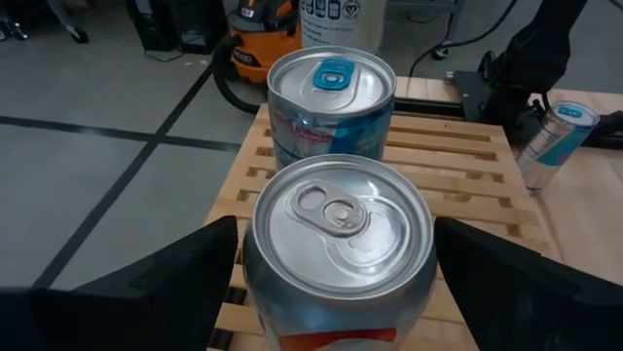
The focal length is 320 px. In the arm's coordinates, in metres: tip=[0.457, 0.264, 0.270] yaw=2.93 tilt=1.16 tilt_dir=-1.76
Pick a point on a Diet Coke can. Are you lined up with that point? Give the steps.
Diet Coke can: at (341, 219)
Going straight down, the gripper lands at: (342, 233)
Error right in the picture ≈ -0.002 m
Error up in the picture ≈ -0.006 m, ignoring height (the point only appears above the landing spot because of the viewpoint)
Picture right, in the arm's axes = (cos(yaw), sin(yaw)) = (cos(2.93), sin(2.93)) = (-0.978, 0.210)
Picture up, in the arm's axes = (-sin(yaw), cos(yaw)) = (-0.210, -0.978)
Move = error right × picture right + error up × picture up = -0.002 × (-0.978, 0.210) + (-0.006) × (-0.210, -0.978) = (0.003, 0.005) m
Target = tip + move = (0.457, 0.264) + (0.003, 0.005) = (0.460, 0.269) m
Distance to move = √(0.003² + 0.005²) = 0.006 m
Lined up (within 0.02 m)? 0.006 < 0.02, so yes
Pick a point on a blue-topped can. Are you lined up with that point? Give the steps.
Blue-topped can: at (330, 83)
Going straight down, the gripper lands at: (342, 233)
Error right in the picture ≈ -0.002 m
Error up in the picture ≈ 0.049 m
Picture right, in the arm's axes = (cos(yaw), sin(yaw)) = (cos(2.93), sin(2.93)) = (-0.978, 0.210)
Picture up, in the arm's axes = (-sin(yaw), cos(yaw)) = (-0.210, -0.978)
Move = error right × picture right + error up × picture up = -0.002 × (-0.978, 0.210) + 0.049 × (-0.210, -0.978) = (-0.008, -0.048) m
Target = tip + move = (0.457, 0.264) + (-0.008, -0.048) = (0.449, 0.216) m
Distance to move = √((-0.008)² + (-0.048)²) = 0.049 m
Lined up (within 0.02 m)? 0.049 ≥ 0.02, so no
